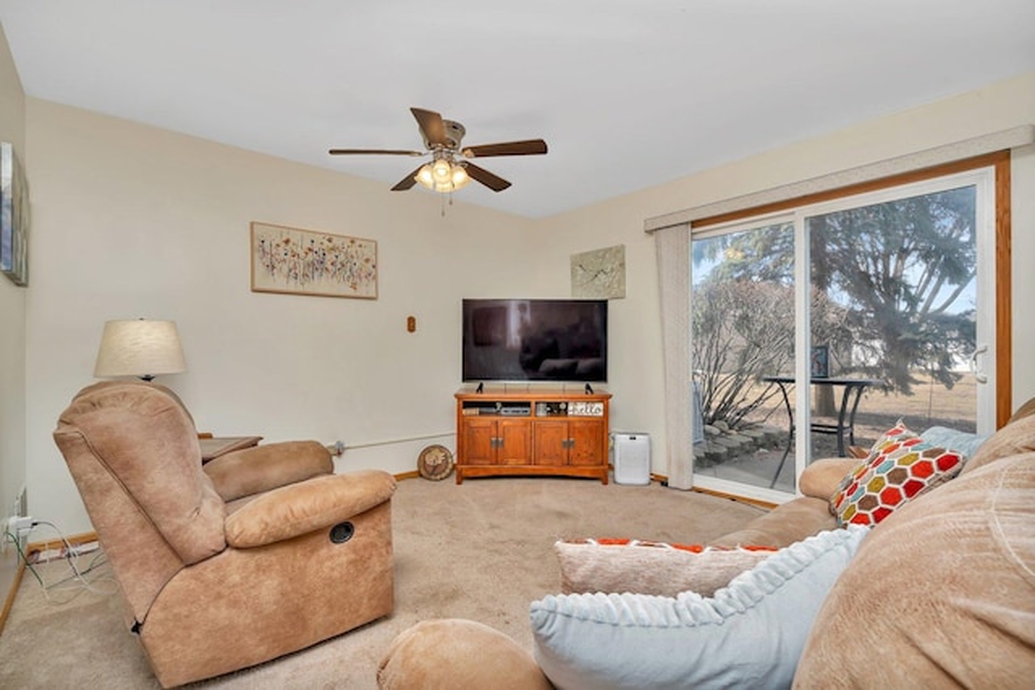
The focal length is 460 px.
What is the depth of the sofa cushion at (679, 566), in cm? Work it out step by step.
Edge pixels: (554, 547), (775, 552)
Actual size ≈ 32.5 cm
Apparent size = √((775 − 554)² + (552 − 547)²) = 221 px
Distance = focal length × actual size ÷ apparent size = 460 × 32.5 ÷ 221 = 67.6 cm
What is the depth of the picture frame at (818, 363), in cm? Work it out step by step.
Edge pixels: (819, 345), (820, 378)
Actual size ≈ 22.0 cm
Apparent size = √((820 − 819)² + (378 − 345)²) = 33 px
Distance = focal length × actual size ÷ apparent size = 460 × 22.0 ÷ 33 = 306.7 cm
